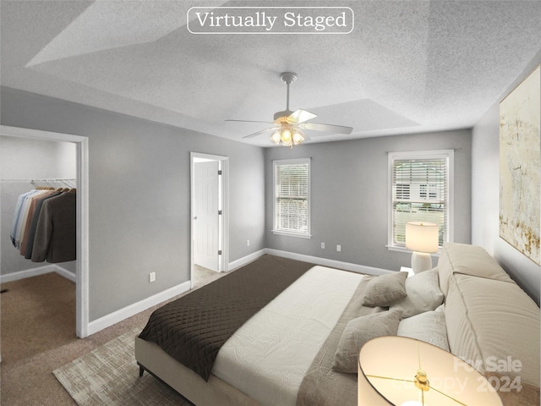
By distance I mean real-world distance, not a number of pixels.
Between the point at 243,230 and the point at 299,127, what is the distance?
119 inches

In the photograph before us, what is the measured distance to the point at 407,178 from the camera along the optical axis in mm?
3895

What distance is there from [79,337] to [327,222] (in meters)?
3.91

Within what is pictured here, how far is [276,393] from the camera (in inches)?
49.5

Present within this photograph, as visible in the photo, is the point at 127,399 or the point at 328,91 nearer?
the point at 127,399

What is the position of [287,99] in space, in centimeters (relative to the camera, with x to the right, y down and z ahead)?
(16, -94, 216)

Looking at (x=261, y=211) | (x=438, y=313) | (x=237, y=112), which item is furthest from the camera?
(x=261, y=211)

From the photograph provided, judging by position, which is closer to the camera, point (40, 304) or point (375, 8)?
point (375, 8)

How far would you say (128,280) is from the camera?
9.62 feet

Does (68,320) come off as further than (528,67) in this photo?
Yes

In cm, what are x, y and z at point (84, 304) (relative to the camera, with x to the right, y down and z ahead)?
(-197, 107, 251)

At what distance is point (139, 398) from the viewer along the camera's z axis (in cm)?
177

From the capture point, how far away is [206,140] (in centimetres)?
389

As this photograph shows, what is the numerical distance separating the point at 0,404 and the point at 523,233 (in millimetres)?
3785

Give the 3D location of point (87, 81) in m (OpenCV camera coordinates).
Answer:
(-1.56, -1.04, 2.03)

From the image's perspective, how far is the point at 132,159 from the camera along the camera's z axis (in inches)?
115

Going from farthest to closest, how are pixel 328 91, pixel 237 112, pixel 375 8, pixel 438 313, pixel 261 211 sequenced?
pixel 261 211 → pixel 237 112 → pixel 328 91 → pixel 438 313 → pixel 375 8

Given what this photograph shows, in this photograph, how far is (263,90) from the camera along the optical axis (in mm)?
2430

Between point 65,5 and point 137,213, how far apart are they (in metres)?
2.20

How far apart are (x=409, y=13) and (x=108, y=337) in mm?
3676

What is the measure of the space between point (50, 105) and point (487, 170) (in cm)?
447

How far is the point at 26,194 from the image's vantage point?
3482mm

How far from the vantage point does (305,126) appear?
7.10 ft
